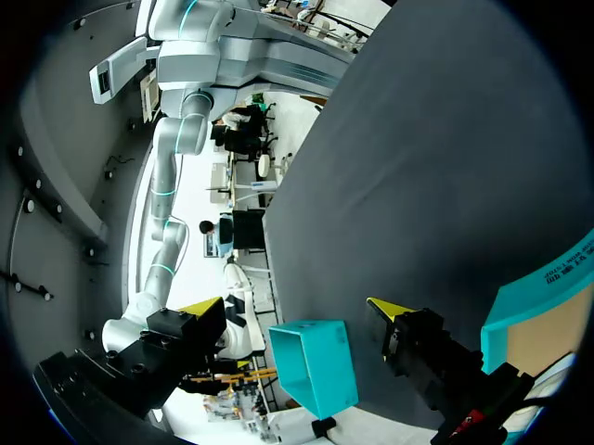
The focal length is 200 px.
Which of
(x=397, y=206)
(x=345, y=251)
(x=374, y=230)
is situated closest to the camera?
(x=397, y=206)

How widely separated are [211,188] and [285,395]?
4031mm

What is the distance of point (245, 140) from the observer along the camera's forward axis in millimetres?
3151

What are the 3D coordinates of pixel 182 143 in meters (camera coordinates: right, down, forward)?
(-0.354, -0.265, 0.501)

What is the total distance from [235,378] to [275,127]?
4.27m

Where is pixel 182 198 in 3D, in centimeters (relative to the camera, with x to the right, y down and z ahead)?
(-220.9, -55.9, 335.9)

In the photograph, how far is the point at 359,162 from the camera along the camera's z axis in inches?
17.82

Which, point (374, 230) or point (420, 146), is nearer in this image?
point (420, 146)

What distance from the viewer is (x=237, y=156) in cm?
395.4

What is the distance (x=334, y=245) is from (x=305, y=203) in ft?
0.75

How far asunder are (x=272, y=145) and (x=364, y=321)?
3.76 metres

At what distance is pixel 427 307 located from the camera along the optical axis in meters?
0.28

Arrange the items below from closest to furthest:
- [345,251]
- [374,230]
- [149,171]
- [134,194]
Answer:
[374,230], [345,251], [134,194], [149,171]

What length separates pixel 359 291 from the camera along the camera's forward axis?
1.514 feet

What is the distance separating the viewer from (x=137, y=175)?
274.7 cm

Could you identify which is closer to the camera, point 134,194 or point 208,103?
point 208,103

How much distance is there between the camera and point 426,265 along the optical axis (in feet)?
0.96

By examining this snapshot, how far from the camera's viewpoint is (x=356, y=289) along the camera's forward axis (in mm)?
471

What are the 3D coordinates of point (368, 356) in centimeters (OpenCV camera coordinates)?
(19.2, 33.8, 40.5)

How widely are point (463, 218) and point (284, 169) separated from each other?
2828 millimetres

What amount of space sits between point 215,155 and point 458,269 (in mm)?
4757

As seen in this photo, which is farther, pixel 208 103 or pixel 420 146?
pixel 208 103

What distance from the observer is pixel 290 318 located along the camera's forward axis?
88.9 cm
